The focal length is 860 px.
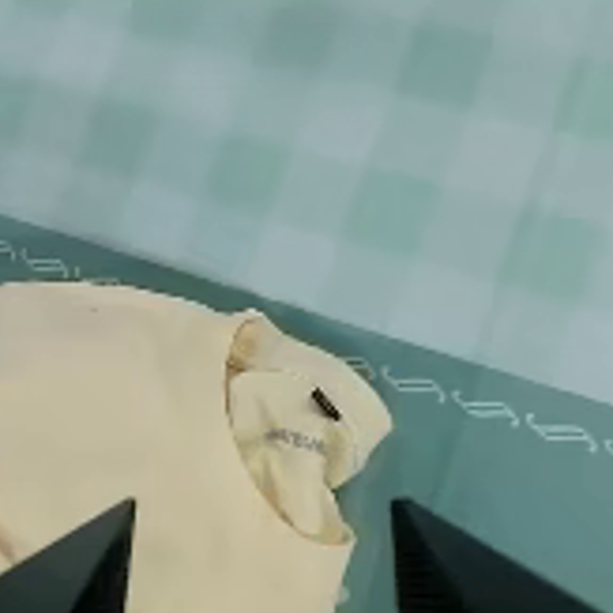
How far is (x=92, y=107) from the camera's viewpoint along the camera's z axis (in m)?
0.484

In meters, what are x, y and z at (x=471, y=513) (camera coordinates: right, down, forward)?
(0.074, 0.093, 0.388)

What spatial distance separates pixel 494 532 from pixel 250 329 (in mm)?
145

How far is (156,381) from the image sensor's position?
39.3 cm

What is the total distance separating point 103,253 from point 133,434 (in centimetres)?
11.8

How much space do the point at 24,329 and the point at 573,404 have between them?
256mm

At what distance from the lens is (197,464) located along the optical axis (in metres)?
0.382

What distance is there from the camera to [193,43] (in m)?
0.480

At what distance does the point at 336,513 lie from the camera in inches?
15.25

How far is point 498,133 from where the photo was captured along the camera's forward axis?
1.420 ft

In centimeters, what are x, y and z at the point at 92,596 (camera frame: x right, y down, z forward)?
(-3.9, 5.3, 15.2)

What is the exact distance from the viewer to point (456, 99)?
1.448 feet

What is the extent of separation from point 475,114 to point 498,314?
102 millimetres

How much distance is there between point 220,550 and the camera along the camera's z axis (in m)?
0.372

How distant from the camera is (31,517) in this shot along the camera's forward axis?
0.377 metres

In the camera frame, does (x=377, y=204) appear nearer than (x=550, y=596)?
No

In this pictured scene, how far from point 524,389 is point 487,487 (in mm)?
48

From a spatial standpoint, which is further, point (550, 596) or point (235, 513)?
point (235, 513)

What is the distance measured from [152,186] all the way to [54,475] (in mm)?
167

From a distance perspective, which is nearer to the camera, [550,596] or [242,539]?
[550,596]

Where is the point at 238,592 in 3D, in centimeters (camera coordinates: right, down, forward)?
(-2.9, 12.4, 36.8)
